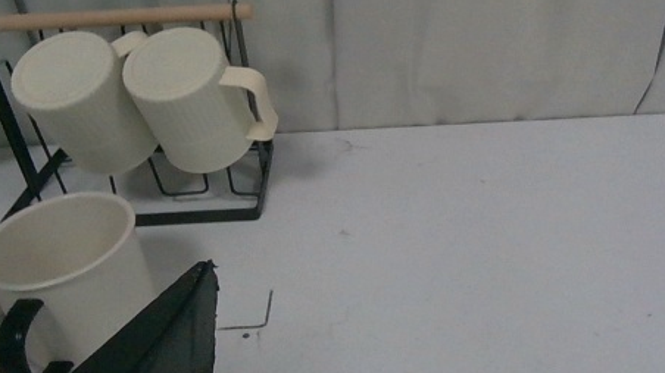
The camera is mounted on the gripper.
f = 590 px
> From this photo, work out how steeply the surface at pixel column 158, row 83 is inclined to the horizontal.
29°.
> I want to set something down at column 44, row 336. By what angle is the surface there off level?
83°.
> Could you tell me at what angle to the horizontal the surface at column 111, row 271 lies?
86°.
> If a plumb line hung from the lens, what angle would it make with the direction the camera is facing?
54°.
